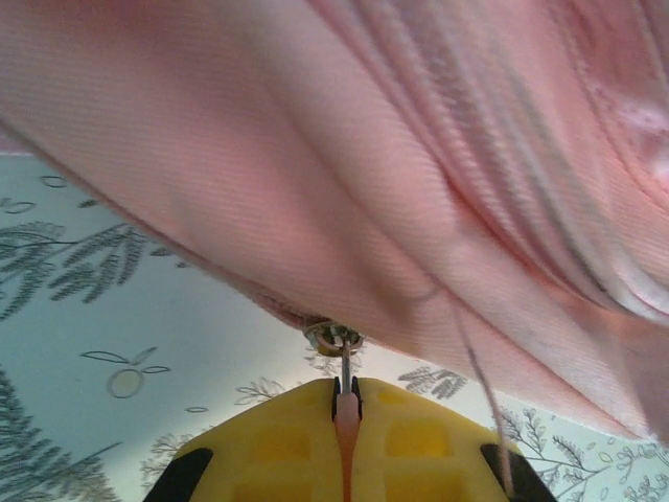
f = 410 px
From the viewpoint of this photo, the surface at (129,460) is eleven centimetres away.
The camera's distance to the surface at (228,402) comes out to twelve centimetres.
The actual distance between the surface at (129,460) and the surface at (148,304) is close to four centimetres.
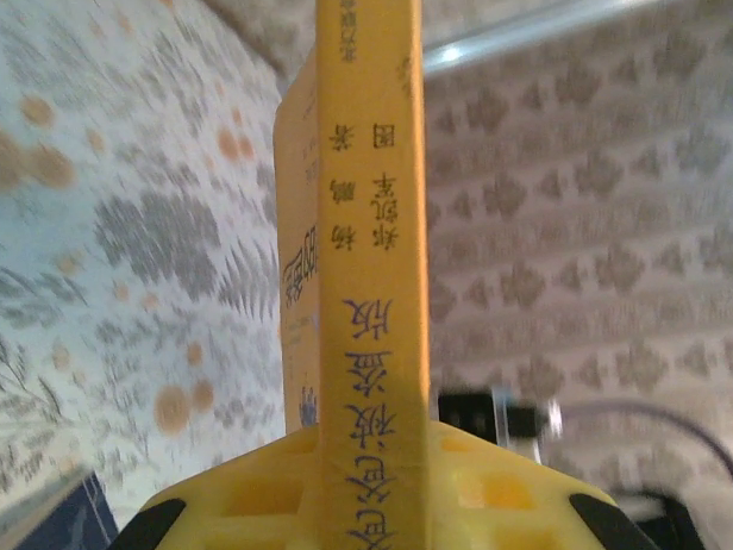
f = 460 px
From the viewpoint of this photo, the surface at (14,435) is twenty-six centimetres away.
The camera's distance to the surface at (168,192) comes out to forty-two centimetres.
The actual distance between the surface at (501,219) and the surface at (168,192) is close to forty-nine centimetres.
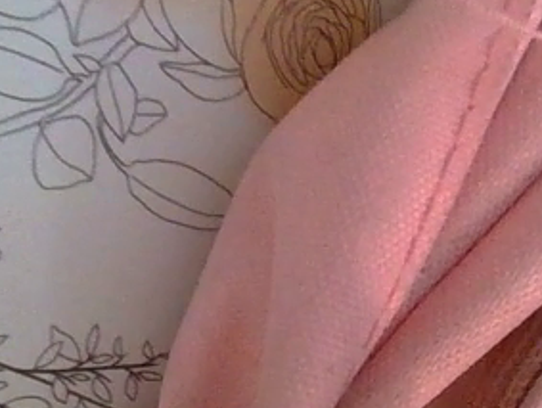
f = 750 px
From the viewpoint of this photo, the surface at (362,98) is ten centimetres away.
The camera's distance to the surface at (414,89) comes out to nine centimetres.
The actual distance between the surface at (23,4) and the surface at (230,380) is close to five centimetres.
